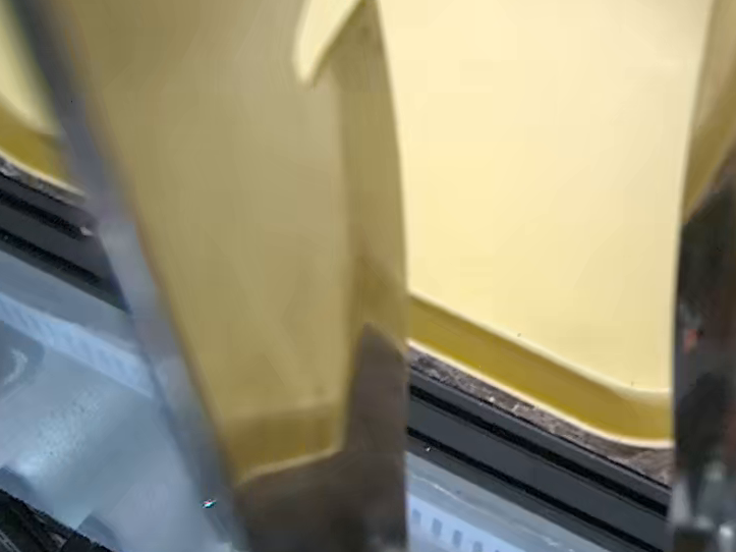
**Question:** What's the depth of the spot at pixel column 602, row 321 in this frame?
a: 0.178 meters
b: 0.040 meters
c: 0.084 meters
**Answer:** a

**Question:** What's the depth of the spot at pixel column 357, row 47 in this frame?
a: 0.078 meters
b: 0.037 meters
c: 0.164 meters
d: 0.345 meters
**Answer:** c

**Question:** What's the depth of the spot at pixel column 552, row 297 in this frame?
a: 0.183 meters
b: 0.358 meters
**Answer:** a

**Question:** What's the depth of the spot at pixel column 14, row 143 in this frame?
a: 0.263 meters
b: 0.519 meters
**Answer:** a

